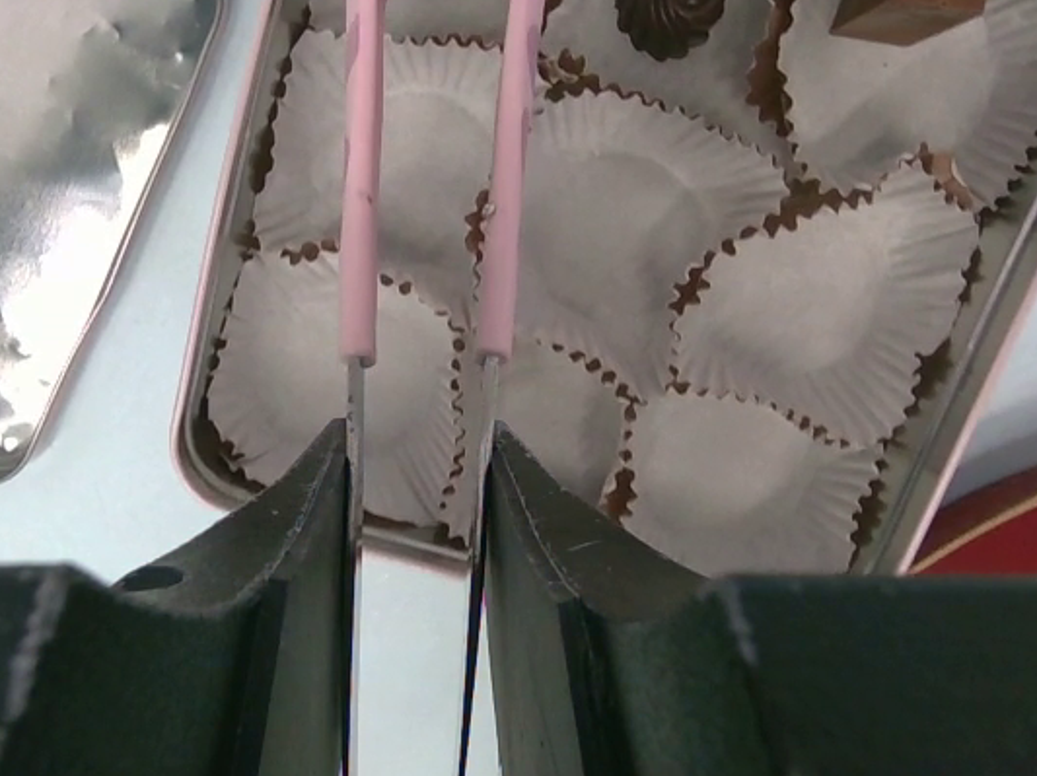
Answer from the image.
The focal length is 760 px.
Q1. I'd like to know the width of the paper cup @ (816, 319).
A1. About 0.058 metres across.

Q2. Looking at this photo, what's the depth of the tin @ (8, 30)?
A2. Estimated at 0.219 metres.

